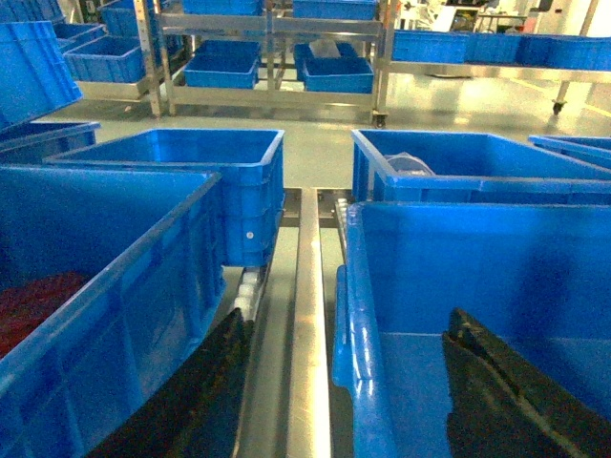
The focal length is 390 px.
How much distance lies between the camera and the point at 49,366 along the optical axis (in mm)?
190

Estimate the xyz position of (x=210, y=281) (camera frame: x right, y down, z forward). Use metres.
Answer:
(-0.129, 0.056, 0.477)

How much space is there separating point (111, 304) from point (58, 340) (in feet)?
0.175

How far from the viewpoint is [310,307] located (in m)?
0.580

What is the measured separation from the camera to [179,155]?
0.943 m

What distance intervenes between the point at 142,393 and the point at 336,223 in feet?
2.286

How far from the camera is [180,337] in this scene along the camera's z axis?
39.9 cm

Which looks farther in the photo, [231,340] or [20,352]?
[20,352]

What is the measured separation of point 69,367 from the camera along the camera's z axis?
207mm

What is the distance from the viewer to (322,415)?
1.188 ft

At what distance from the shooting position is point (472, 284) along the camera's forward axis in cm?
41.7

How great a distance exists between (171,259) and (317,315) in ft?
0.861

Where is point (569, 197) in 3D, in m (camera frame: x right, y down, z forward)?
(0.332, -0.052, 0.500)

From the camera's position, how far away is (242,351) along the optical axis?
3.67 inches

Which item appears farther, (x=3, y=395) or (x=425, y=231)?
(x=425, y=231)

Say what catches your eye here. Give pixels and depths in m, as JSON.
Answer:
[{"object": "steel roller rail", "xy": [307, 316], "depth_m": 0.558}, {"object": "box", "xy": [458, 268], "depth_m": 0.410}]

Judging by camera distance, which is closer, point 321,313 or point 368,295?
point 368,295

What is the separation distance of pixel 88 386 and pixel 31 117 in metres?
0.713
